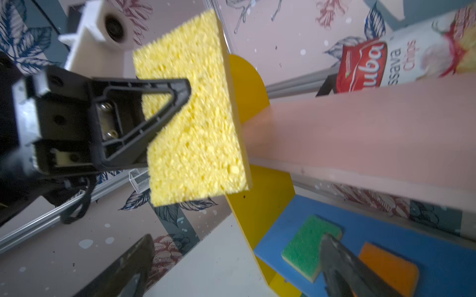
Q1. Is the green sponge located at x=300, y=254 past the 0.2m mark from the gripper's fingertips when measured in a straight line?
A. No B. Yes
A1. B

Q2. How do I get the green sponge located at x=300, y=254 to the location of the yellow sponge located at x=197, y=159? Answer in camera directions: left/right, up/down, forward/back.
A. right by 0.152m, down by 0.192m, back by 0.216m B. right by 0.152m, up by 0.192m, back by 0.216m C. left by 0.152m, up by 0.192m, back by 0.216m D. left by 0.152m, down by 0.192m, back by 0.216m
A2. C

